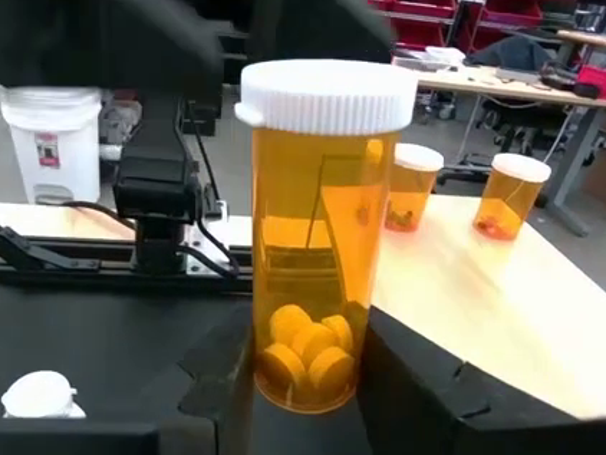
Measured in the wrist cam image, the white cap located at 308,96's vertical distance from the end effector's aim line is 0.05 m up.
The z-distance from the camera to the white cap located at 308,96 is 0.06 m.
